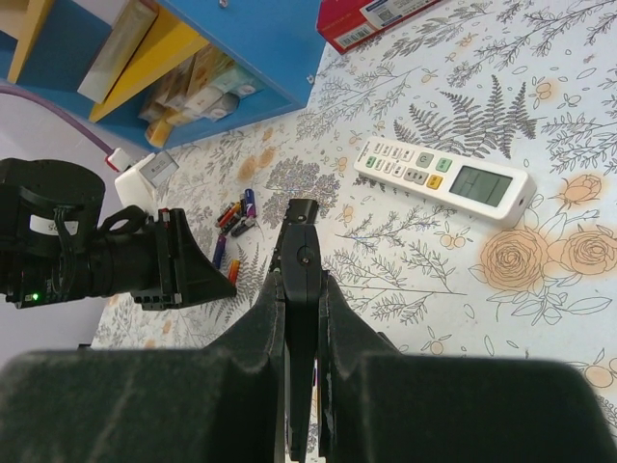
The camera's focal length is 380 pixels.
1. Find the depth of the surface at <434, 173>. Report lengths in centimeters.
27.9 centimeters.
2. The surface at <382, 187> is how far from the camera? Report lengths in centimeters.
33.7 centimeters.
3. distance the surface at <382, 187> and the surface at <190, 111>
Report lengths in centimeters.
43.6 centimeters.
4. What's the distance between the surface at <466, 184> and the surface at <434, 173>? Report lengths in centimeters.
2.8 centimeters.
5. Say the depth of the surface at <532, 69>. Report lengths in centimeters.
27.1 centimeters.
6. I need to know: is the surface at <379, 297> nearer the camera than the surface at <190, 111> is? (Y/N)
Y.
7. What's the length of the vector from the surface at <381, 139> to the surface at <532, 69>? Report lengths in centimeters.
12.0 centimeters.
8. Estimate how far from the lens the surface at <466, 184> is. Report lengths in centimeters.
25.9 centimeters.
